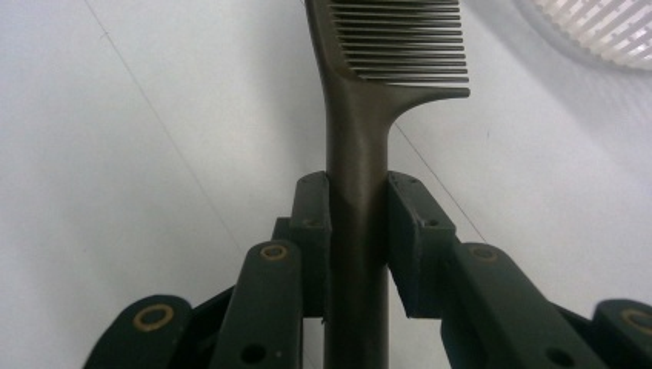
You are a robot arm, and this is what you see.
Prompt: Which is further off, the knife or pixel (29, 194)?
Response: not in frame

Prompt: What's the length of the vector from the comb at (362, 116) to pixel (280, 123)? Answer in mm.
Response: ~81 mm

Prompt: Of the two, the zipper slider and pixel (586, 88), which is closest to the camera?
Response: not in view

